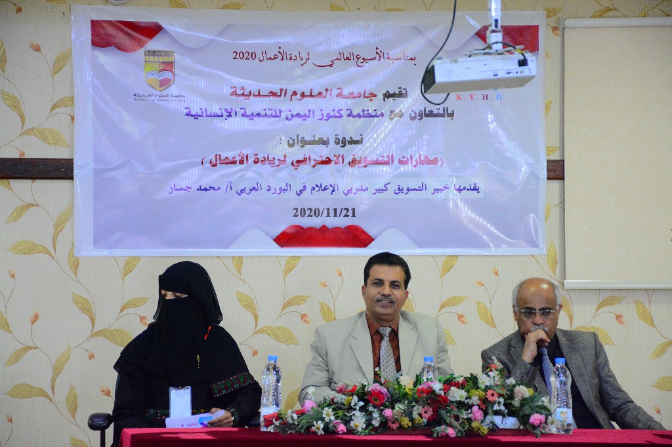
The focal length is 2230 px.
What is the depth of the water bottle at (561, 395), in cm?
727.0
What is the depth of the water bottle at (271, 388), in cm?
740.0
